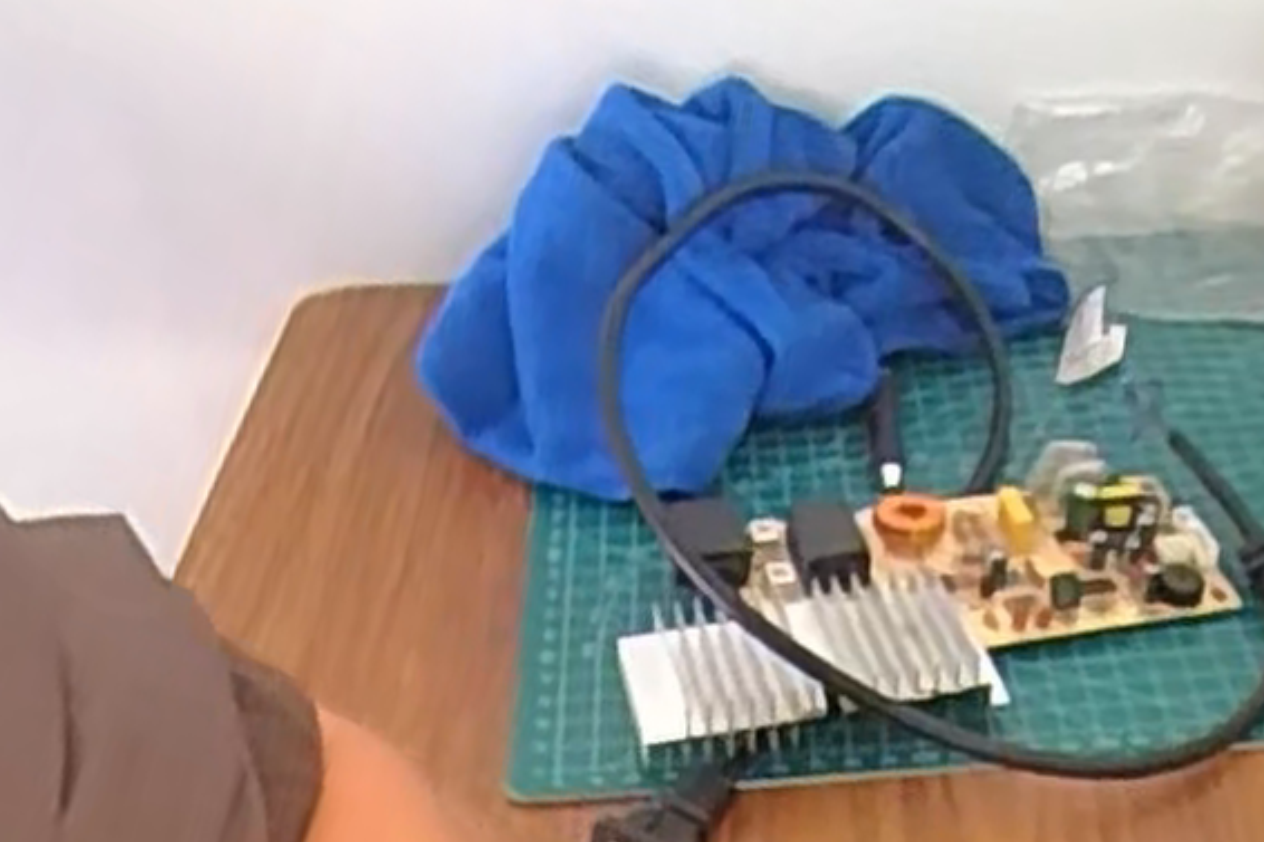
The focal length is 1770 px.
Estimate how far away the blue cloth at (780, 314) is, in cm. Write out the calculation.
Endpoints: (427, 396), (990, 138)
Actual span ≈ 22.0 cm
Span in the image = √((990 − 427)² + (396 − 138)²) = 619 px
Distance = focal length × actual span ÷ span in the image = 1770 × 22.0 ÷ 619 = 62.9 cm
